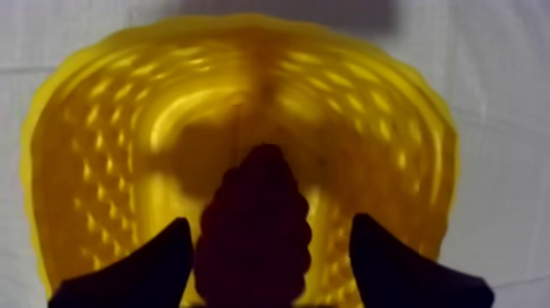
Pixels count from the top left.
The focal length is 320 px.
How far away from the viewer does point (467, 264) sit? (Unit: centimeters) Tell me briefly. Relative to the camera, point (467, 264) sits at a depth of 25.0cm.
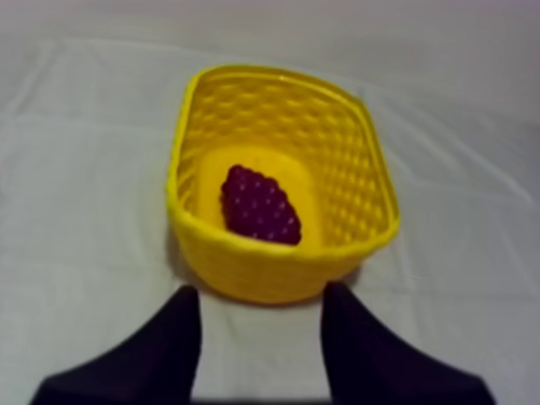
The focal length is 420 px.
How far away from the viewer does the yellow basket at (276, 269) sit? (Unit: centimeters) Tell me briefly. Relative to the camera, the yellow basket at (276, 269) sits at a depth of 28.6cm.
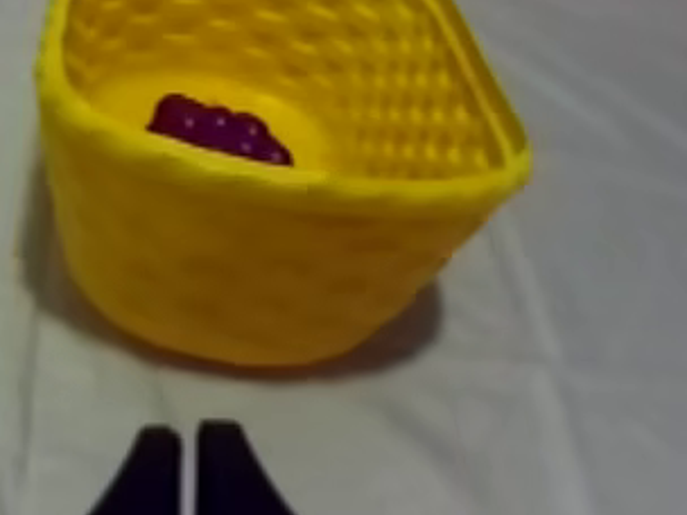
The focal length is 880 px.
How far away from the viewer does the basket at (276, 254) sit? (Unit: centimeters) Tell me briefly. Relative to the camera, the basket at (276, 254) sits at a depth of 28.1cm.
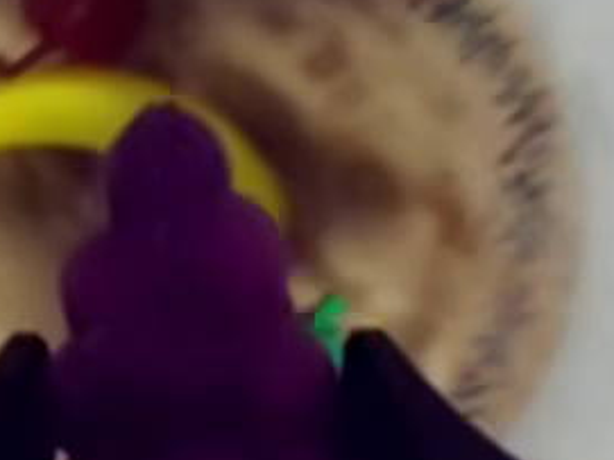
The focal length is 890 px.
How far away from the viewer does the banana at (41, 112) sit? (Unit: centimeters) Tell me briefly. Relative to the camera, the banana at (41, 112) sits at a depth of 31.3cm.
